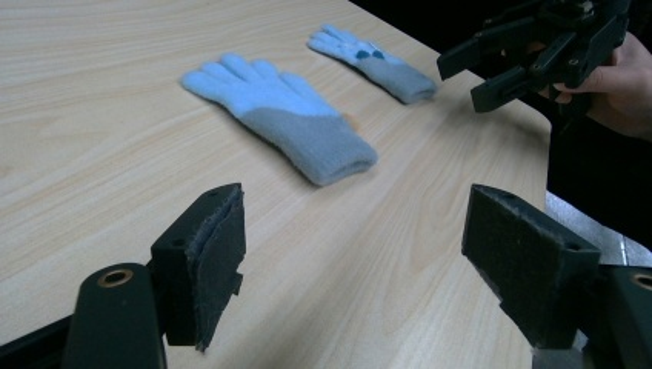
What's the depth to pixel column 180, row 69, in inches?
9.0
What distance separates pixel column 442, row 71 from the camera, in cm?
31.8
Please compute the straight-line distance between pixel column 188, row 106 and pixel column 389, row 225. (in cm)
14.2
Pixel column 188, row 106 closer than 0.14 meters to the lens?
No
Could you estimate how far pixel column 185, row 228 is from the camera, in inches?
2.8
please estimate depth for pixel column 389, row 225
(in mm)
193
